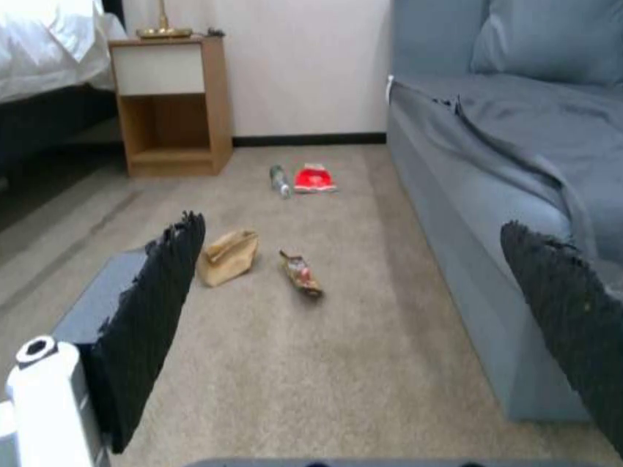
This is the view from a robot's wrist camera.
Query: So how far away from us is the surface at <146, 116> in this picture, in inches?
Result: 68.3 inches
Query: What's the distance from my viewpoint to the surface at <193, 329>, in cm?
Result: 79.0 centimetres
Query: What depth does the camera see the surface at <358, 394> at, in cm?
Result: 63.8 centimetres
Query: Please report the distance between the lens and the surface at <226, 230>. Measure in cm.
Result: 116.9 centimetres
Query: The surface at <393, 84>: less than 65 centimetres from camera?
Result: no
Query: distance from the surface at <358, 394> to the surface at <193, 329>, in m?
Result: 0.379 metres
